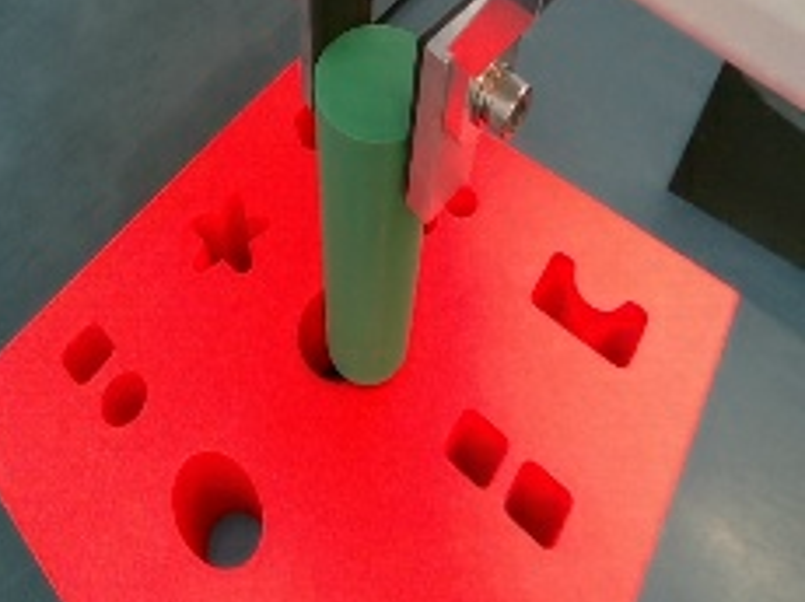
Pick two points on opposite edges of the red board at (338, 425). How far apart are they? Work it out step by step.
Actual span ≈ 24.7 cm
Edge pixels: (39, 317), (655, 540)
Span in the image = √((655 - 39)² + (540 - 317)²) = 655 px
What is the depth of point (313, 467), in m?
0.199
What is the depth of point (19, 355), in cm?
22.7
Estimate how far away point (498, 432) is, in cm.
20.3
